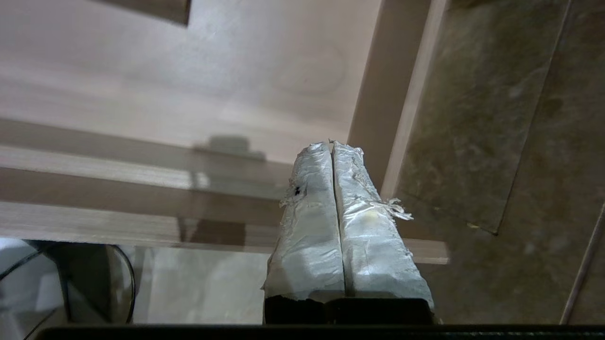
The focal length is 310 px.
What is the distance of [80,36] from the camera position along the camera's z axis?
322 millimetres

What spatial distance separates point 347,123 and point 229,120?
0.162 m

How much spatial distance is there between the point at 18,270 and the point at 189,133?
0.303 metres

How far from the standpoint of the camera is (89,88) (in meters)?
0.338

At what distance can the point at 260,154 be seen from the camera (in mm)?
410

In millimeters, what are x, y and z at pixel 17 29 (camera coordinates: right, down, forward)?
(-293, -144, 307)

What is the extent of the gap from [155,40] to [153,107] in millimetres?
76

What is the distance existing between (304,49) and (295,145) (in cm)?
12.5

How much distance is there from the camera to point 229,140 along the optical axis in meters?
0.395

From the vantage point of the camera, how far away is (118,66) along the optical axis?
13.34 inches

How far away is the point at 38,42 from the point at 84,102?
0.068 meters

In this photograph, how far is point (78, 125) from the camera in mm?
345

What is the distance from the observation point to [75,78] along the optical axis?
332mm

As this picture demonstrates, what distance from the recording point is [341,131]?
0.433 meters

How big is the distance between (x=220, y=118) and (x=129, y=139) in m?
0.110

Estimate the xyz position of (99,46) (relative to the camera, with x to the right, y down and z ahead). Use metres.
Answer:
(-0.225, -0.136, 0.329)

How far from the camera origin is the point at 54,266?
43.3 cm

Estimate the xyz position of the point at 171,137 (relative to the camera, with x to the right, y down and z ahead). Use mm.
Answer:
(-165, -41, 375)

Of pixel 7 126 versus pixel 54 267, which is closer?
pixel 7 126
